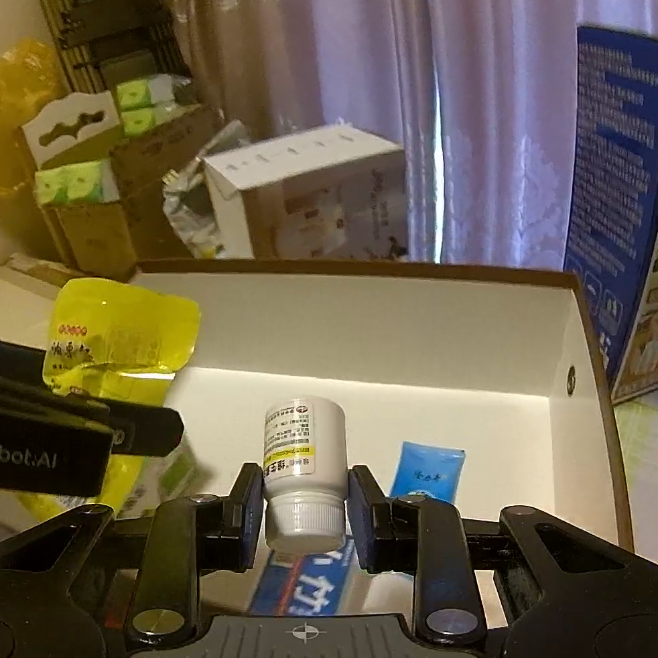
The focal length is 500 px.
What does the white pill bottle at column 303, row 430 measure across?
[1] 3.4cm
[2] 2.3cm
2
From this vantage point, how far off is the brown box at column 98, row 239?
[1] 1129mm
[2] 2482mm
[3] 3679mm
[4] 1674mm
1
